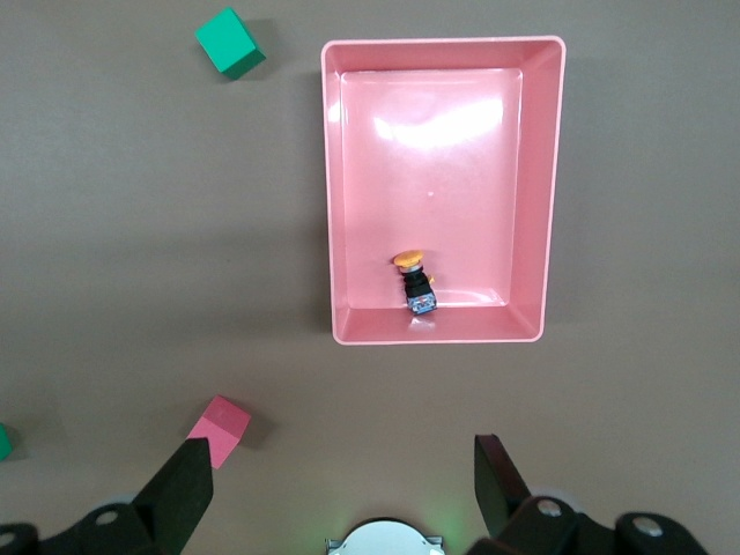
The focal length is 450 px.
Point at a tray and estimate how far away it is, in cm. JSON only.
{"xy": [544, 184], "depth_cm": 48.8}
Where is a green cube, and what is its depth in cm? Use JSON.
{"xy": [228, 43], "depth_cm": 47.8}
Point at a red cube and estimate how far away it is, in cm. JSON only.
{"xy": [219, 426], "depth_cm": 59.7}
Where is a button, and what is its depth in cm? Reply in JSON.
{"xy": [414, 282], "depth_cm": 57.3}
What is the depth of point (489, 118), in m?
0.541
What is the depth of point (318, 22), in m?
0.516
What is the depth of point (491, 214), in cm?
57.2
